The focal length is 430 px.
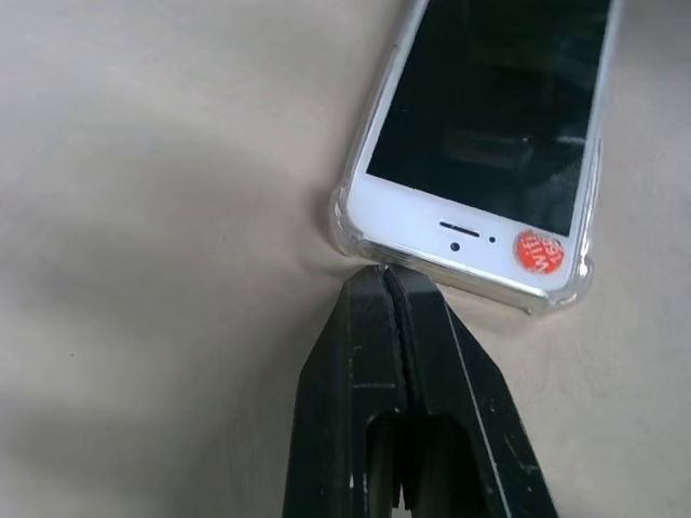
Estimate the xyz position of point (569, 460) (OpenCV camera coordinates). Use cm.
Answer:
(4.8, 4.2, 8.9)

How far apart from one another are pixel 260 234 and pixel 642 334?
0.094 m

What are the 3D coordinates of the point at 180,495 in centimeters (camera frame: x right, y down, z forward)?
(-3.2, 4.6, 8.1)

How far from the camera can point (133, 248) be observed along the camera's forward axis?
3.90 inches

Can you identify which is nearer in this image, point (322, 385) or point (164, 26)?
point (322, 385)

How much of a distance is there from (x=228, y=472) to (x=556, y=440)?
0.069 meters

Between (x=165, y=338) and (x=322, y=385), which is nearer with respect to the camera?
(x=322, y=385)

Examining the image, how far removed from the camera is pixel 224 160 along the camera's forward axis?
0.108m

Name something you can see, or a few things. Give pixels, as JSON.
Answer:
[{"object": "clear case", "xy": [572, 284]}]

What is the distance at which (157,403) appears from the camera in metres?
0.088

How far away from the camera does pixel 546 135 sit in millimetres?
108

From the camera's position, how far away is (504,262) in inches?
3.84

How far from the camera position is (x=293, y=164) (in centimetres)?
10.8

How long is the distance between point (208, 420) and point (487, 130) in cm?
9.4

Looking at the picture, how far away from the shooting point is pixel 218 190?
0.345ft

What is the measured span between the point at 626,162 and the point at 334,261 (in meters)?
0.083

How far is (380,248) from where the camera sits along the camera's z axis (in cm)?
9.8
